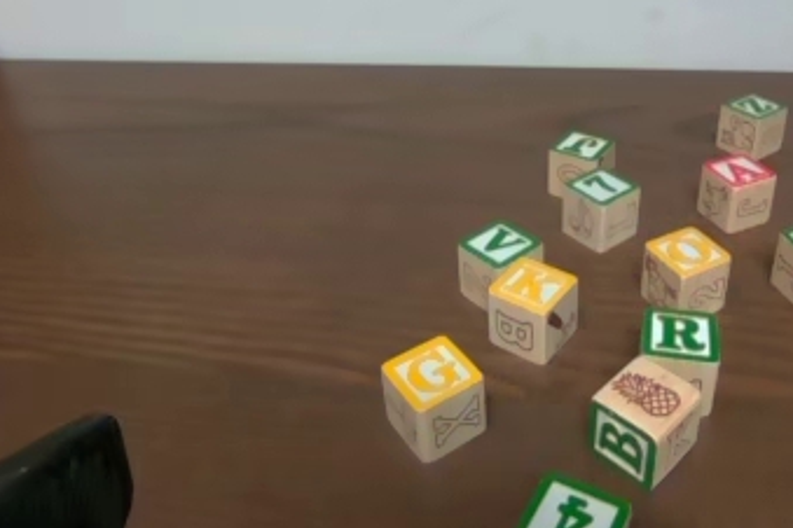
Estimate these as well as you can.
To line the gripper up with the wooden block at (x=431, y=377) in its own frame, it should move 2.1 cm to the left and 11.9 cm down.
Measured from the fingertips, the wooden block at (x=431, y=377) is 19.9 cm away.
